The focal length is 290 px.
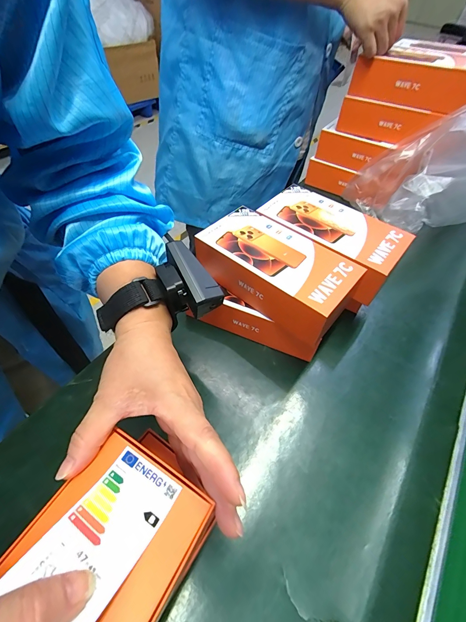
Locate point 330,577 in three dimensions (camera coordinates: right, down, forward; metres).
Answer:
(0.083, 0.225, 0.251)

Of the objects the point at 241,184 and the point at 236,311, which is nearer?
the point at 236,311

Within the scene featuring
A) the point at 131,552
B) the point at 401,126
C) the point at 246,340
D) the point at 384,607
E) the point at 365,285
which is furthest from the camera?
the point at 401,126

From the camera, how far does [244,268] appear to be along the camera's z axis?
32.0 cm

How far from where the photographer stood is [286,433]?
1.054 feet

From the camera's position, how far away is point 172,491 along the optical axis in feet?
0.613

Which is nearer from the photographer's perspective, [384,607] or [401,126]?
[384,607]

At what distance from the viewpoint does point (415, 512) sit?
0.911ft

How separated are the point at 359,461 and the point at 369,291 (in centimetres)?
18.5

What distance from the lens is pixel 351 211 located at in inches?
15.17

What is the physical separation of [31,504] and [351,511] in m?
0.302

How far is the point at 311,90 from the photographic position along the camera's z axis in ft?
1.896

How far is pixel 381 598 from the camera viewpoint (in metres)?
0.242

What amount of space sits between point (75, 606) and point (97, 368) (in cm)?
24.9

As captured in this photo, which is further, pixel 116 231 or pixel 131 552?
pixel 116 231

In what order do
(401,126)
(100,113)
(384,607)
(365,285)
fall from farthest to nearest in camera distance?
(401,126) → (365,285) → (384,607) → (100,113)

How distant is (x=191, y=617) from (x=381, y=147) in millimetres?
684

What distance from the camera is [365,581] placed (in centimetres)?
24.8

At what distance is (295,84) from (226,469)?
2.151 ft

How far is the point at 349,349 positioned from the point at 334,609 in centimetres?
25.6

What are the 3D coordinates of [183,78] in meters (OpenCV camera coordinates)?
(-0.093, -0.437, 0.540)

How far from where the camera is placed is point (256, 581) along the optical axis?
246 millimetres

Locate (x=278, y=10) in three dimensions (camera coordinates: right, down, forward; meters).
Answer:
(0.073, -0.484, 0.462)
